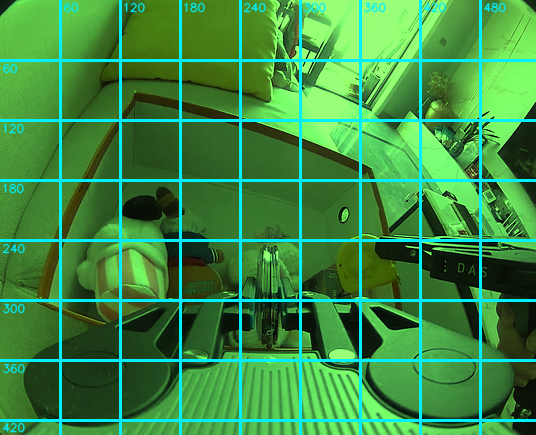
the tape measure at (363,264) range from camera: 8.5 inches.
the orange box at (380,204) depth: 10.8 inches.
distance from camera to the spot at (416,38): 68.2 inches.
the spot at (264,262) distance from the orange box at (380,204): 8.1 inches.
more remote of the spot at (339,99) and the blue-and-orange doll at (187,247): The spot at (339,99).
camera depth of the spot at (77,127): 13.7 inches.
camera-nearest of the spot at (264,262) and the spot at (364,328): The spot at (364,328).
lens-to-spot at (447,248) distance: 5.0 inches.
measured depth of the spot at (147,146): 10.6 inches.
